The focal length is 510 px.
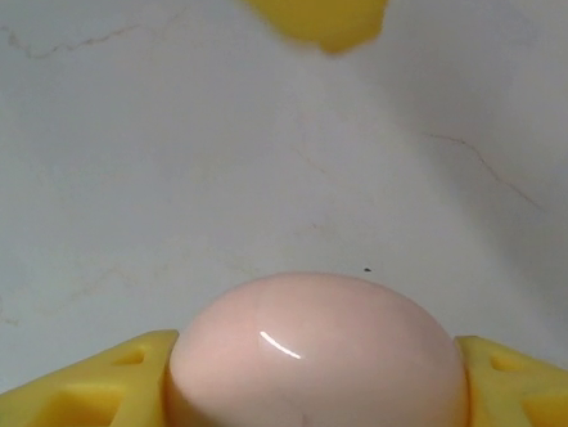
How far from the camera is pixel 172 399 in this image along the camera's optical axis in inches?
2.77

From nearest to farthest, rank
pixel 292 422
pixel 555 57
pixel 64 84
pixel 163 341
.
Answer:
pixel 292 422
pixel 163 341
pixel 64 84
pixel 555 57

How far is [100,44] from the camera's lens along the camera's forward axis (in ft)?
1.288

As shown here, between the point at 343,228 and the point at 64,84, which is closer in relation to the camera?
the point at 343,228

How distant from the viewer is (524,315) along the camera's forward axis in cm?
28.0

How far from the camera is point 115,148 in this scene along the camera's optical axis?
33.6 cm

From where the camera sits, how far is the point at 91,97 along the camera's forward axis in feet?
1.185

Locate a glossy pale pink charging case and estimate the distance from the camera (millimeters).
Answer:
[316, 371], 68 millimeters

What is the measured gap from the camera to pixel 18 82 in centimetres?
36.6

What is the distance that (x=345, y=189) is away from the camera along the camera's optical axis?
0.324 meters

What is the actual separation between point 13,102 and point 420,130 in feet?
0.939

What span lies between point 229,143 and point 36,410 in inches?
11.16

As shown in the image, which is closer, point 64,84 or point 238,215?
point 238,215

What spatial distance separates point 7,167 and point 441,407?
0.325 meters

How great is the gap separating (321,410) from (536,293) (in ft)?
0.857

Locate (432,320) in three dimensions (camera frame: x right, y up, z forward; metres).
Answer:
(0.023, -0.017, 0.078)

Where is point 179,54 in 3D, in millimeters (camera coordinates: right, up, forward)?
(-81, 123, 389)

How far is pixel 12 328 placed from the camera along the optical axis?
0.886 ft
